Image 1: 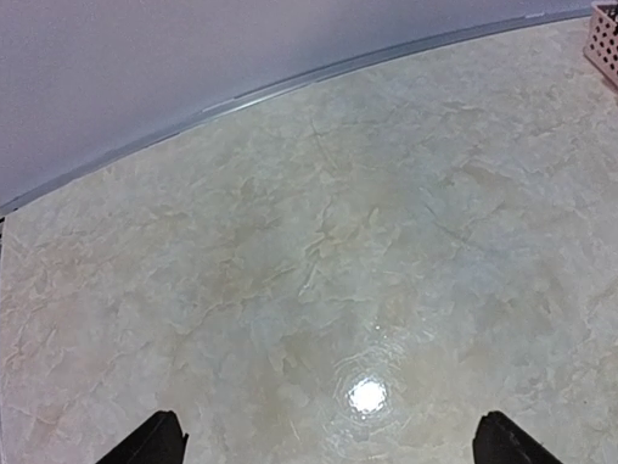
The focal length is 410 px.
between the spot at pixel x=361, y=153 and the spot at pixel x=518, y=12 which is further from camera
spot at pixel x=518, y=12
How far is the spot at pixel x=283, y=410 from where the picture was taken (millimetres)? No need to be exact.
302
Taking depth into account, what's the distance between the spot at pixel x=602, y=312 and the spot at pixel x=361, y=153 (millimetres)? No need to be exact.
283
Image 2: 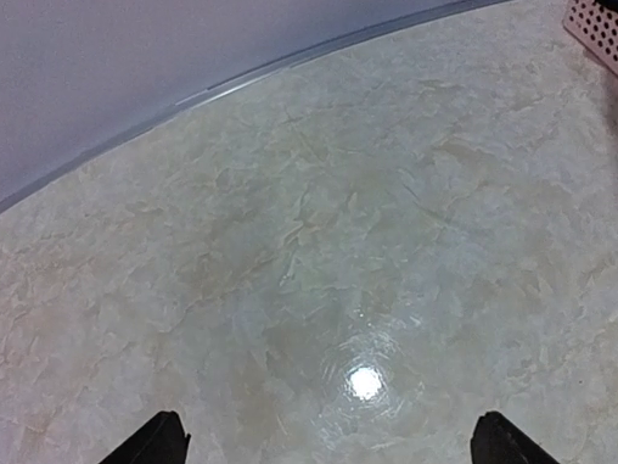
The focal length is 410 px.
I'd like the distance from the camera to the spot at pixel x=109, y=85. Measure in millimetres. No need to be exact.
430
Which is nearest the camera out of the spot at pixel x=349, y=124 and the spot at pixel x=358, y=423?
spot at pixel x=358, y=423
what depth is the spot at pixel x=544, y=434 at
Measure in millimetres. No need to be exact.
248
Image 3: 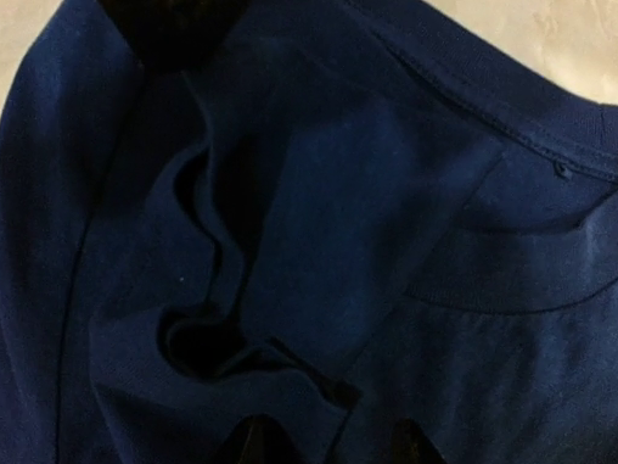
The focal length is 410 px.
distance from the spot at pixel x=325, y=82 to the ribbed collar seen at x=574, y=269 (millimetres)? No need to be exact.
87
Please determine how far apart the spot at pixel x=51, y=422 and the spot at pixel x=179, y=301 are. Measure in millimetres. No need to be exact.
65
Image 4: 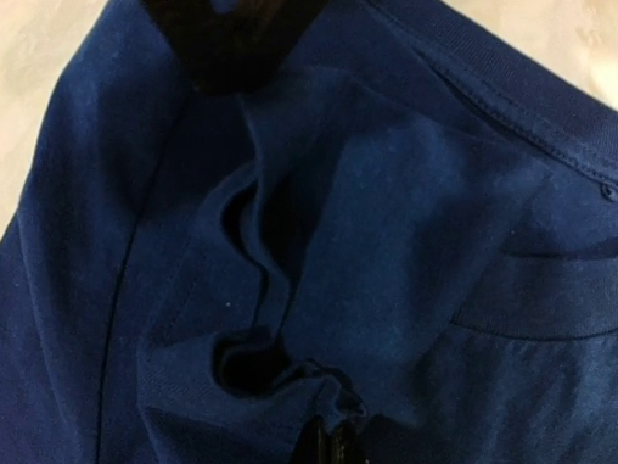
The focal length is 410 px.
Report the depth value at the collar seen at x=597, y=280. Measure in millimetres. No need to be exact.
91
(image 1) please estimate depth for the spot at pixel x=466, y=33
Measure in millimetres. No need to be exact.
517
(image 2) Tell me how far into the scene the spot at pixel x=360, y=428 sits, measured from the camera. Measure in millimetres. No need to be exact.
277
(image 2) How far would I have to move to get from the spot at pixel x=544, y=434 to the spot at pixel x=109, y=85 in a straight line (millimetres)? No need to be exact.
551
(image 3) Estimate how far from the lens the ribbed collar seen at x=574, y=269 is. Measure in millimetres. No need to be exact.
99
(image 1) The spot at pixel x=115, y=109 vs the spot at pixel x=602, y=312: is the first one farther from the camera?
Yes.
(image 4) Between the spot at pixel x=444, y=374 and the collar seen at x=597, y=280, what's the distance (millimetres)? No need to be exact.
49
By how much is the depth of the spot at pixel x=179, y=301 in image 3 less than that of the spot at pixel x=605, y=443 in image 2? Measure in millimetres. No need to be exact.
134
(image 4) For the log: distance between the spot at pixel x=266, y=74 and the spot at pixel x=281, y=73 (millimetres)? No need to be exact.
18
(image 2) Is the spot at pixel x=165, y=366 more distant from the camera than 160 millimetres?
Yes.
